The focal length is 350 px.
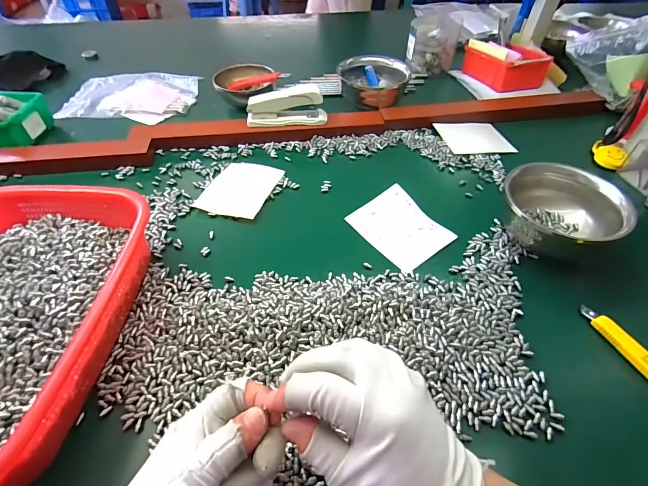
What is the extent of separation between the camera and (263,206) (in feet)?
1.53

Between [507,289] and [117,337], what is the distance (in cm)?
39.7

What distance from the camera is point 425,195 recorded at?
48.8cm

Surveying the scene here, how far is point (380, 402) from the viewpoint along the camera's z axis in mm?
195

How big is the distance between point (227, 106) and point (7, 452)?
587mm

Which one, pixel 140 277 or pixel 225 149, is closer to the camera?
pixel 140 277

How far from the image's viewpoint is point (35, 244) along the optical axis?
1.186 feet

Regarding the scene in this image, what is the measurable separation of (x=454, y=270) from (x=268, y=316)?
21.3 cm

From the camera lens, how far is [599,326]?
34.1 centimetres

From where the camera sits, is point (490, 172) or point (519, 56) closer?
point (490, 172)

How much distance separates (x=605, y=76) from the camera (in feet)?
2.08

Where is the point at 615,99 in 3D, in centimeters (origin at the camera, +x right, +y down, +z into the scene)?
(51.2, -25.2, 61.4)

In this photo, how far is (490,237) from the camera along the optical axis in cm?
42.6

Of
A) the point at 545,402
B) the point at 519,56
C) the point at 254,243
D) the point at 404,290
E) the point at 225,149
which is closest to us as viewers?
the point at 545,402

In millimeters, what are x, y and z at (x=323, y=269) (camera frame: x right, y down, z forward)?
(0, 30, 397)

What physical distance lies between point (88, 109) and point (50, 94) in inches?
6.74

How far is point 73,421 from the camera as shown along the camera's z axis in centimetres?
28.1

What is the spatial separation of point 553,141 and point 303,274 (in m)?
0.52

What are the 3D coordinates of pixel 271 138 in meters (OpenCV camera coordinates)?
(-0.087, -0.171, 0.573)

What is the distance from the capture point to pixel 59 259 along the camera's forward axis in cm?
35.2

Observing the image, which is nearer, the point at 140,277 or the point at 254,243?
the point at 140,277

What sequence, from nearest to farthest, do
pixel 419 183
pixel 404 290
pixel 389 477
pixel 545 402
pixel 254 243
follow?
pixel 389 477 < pixel 545 402 < pixel 404 290 < pixel 254 243 < pixel 419 183

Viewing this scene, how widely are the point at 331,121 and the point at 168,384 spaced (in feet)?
1.45
